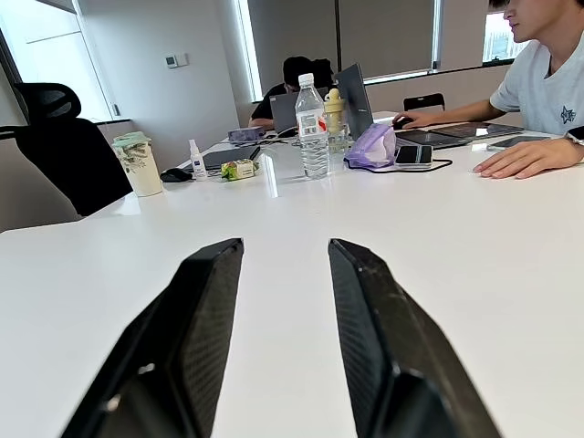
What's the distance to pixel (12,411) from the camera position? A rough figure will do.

About 20 cm

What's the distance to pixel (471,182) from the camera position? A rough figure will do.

About 48 cm

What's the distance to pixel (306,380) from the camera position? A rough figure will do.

About 19 cm

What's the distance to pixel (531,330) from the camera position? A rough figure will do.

About 20 cm

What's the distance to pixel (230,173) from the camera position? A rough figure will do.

About 75 cm

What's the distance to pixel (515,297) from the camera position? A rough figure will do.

About 23 cm

